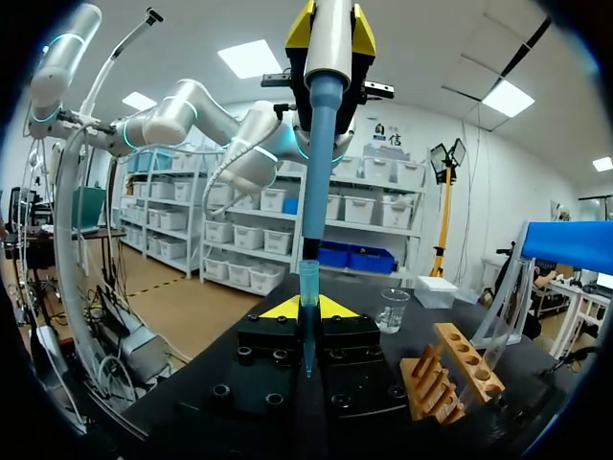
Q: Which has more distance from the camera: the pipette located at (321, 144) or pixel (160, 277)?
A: pixel (160, 277)
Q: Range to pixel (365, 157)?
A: 6.0 ft
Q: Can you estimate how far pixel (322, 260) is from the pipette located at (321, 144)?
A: 5.9 ft
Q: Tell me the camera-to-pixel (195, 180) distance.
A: 7.0 ft
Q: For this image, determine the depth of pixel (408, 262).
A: 6.9 ft
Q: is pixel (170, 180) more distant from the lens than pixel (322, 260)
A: yes
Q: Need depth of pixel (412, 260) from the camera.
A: 6.8 ft
